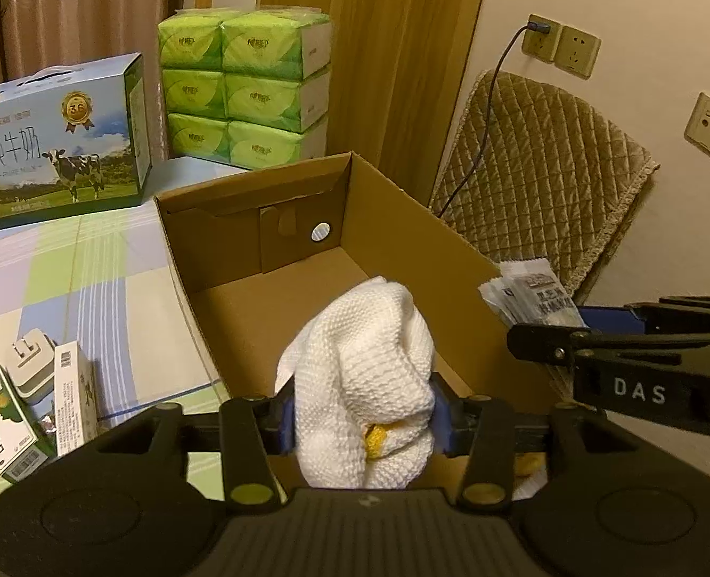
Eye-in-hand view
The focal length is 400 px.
Give the pixel coordinates of a milk carton box.
[60, 143]
Find the depth of the spot at [378, 344]. Roughly is fine. Spell it out.
twelve centimetres
Let me know the depth of the open cardboard box at pixel [406, 244]. Roughly is fine. Spell it out.
thirty-seven centimetres
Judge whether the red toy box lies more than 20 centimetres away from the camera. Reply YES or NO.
no red toy box visible
Find the checked table and give the pixel.
[87, 276]
